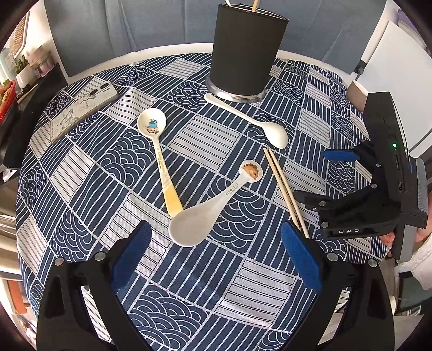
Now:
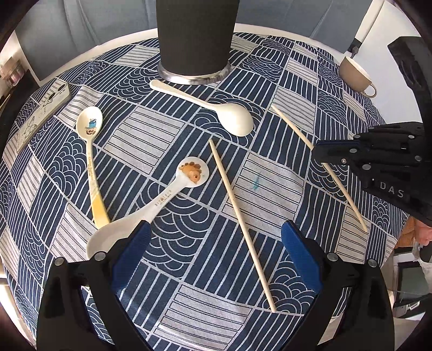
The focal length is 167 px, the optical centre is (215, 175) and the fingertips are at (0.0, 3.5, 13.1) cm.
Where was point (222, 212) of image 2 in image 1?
[273, 201]
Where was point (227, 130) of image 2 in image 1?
[271, 142]
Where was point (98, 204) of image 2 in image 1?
[172, 193]
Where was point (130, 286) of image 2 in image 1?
[198, 266]
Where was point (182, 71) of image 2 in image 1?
[231, 90]
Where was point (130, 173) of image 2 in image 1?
[199, 169]
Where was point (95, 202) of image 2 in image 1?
[168, 191]
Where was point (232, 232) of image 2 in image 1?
[281, 216]
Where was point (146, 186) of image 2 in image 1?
[214, 180]
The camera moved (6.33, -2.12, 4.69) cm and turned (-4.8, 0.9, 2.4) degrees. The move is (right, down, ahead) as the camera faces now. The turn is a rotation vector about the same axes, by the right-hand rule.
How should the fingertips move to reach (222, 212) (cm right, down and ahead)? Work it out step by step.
Match in image 1: (273, 201)
Lens distortion: too large to triangulate
Depth by eye ~ 15.1 cm
Right of the camera = (x - centre x) * depth / focal length = (222 - 215) * 15.1 / 167 = 0.6 cm
Down from the camera = (y - centre y) * depth / focal length = (212 - 175) * 15.1 / 167 = 3.3 cm
From the fingertips = (right, down, depth) - fingertips = (0.6, 3.3, 15.1) - (0.0, 3.5, 13.1) = (0.6, -0.2, 2.0) cm
If I closed now, would that point be between the fingertips? no
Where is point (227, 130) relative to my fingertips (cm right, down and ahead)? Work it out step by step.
Match in image 1: (271, 142)
Lens distortion: too large to triangulate
Depth by eye ~ 17.5 cm
Right of the camera ~ 1.3 cm
Down from the camera ~ -4.9 cm
From the fingertips = (right, down, depth) - fingertips = (1.3, -4.9, 17.5) - (0.0, 3.5, 13.1) = (1.3, -8.4, 4.4) cm
If I closed now, would that point be between the fingertips? no
